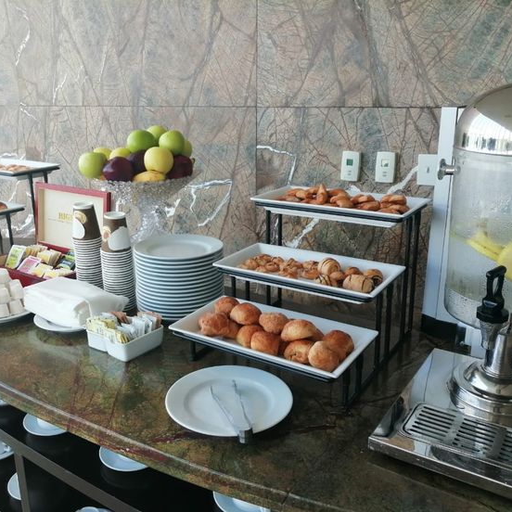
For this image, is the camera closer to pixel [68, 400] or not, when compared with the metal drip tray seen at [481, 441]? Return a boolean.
false
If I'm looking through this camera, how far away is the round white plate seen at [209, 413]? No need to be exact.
approx. 1.3 meters
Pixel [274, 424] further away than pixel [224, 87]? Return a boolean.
false
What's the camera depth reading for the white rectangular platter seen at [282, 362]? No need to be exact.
approx. 1.3 meters
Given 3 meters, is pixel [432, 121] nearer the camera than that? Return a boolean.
true
